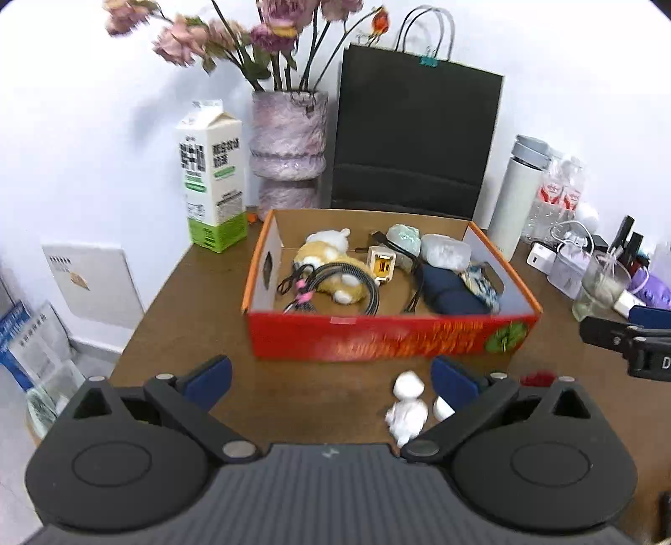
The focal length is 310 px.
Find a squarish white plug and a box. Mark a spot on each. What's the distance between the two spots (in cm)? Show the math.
Squarish white plug: pixel (382, 264), depth ≈ 41.3 cm
Box: pixel (390, 336), depth ≈ 30.2 cm
Difference across the image ≈ 7.6 cm
Depth difference = 41.3 - 30.2 = 11.1 cm
Distance = √(difference across the image² + depth difference²) = √(7.6² + 11.1²) = 13.5 cm
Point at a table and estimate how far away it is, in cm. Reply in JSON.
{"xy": [201, 294], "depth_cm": 39.7}
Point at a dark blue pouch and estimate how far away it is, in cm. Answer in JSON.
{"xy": [449, 291], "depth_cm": 38.1}
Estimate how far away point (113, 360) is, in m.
1.078
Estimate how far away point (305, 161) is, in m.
0.477
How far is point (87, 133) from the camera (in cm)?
53.4
